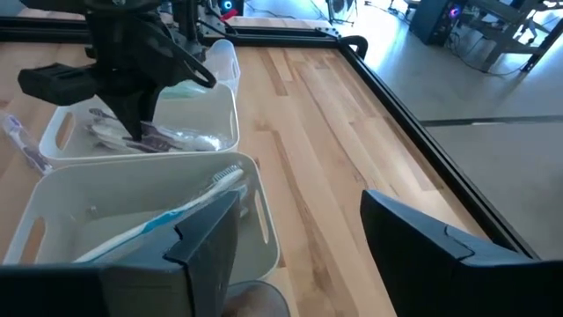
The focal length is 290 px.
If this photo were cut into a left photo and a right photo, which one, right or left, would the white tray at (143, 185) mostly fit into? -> left
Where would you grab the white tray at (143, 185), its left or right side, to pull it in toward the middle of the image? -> right
